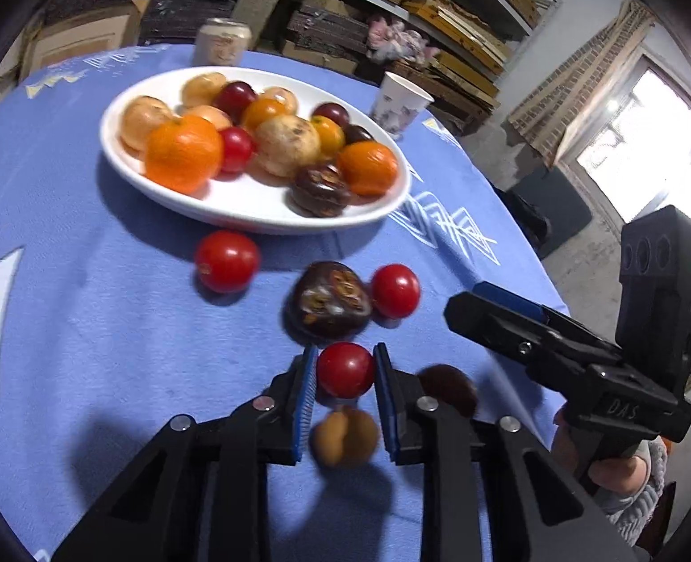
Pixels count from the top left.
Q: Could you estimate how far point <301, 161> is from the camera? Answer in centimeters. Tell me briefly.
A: The camera is 16.4cm from point <301, 161>.
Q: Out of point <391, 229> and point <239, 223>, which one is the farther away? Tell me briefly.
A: My answer is point <391, 229>.
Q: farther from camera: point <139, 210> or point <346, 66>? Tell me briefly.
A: Point <346, 66> is the more distant one.
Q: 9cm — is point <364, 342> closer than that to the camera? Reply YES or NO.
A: NO
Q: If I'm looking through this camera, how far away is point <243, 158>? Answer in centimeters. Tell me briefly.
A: Depth: 15.3cm.
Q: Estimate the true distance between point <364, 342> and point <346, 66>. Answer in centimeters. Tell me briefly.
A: approx 134.8cm
